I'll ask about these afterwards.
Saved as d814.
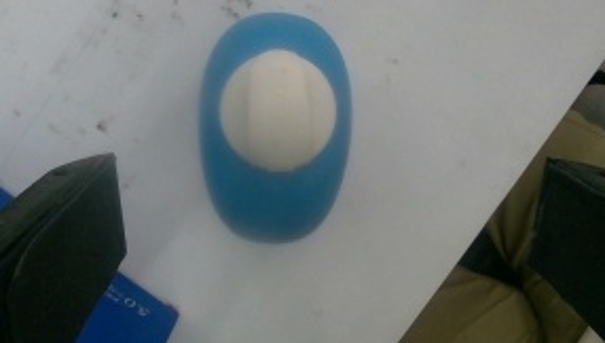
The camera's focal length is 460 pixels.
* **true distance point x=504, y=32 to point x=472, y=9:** 0.028 metres
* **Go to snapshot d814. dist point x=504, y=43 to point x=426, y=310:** 0.289 metres
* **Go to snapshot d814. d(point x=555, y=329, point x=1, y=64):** 0.539 metres
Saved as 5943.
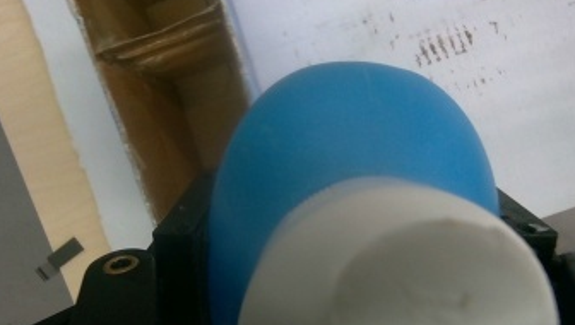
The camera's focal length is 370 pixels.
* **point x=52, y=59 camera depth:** 0.450 metres
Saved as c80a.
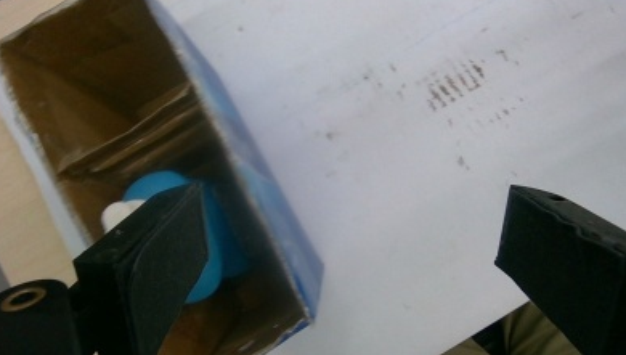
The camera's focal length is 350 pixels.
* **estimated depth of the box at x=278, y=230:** 0.221 metres
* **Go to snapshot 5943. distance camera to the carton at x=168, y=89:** 0.406 metres
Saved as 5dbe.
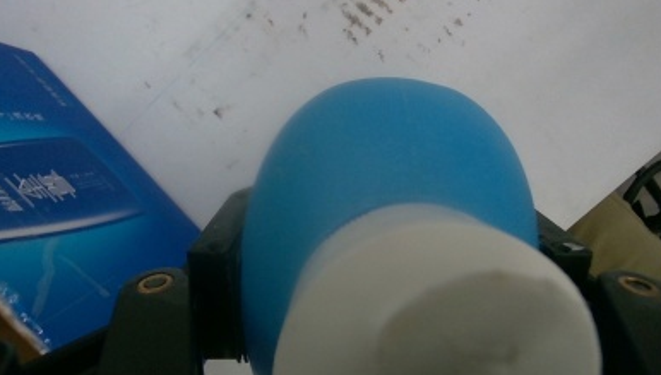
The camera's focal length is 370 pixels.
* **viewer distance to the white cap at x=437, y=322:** 0.058 metres
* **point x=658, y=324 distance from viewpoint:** 0.067 metres
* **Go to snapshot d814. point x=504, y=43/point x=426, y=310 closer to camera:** Point x=504, y=43
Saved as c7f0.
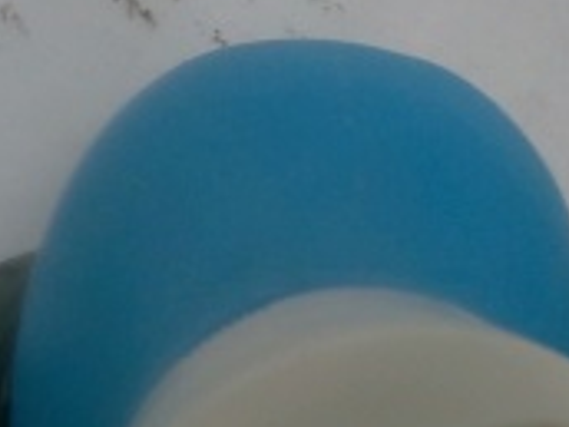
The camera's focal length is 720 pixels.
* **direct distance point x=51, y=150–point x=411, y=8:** 0.116 metres
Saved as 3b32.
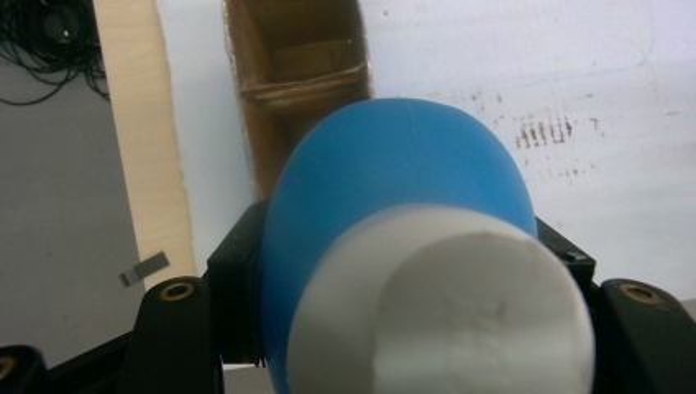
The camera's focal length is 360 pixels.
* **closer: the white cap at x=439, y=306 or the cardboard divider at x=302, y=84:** The white cap
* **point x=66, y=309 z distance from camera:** 1.144 metres
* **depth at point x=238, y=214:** 0.453 metres
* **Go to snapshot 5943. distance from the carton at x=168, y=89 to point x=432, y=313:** 0.392 metres
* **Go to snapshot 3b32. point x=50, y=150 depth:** 1.126 metres
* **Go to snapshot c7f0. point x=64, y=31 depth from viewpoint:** 0.209 metres
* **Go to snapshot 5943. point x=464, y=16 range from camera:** 0.431 metres
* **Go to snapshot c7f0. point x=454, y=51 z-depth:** 0.227 metres
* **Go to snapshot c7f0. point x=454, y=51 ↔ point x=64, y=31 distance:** 0.117 metres
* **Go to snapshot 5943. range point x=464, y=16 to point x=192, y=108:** 0.339 metres
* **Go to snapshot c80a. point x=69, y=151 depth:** 0.231 metres
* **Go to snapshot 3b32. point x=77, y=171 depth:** 1.126 metres
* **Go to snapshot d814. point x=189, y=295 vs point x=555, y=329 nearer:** Point x=189, y=295
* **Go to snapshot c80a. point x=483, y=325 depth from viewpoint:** 0.361 metres
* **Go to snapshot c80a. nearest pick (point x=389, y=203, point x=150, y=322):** Point x=150, y=322
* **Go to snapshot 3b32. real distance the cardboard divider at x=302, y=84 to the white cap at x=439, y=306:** 0.272 metres
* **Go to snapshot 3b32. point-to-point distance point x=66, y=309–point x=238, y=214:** 1.093 metres
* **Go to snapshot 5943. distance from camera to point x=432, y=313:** 0.059 metres
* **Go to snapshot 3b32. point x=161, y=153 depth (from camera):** 0.463 metres
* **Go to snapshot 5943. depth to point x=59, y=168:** 0.470 metres
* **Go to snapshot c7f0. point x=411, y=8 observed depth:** 0.224 metres
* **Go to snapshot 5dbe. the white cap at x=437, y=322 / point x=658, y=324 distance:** 0.044 metres
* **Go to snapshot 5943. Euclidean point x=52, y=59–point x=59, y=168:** 0.132 metres
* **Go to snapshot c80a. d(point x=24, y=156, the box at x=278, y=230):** 0.355 metres
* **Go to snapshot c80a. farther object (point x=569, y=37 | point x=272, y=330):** Point x=569, y=37
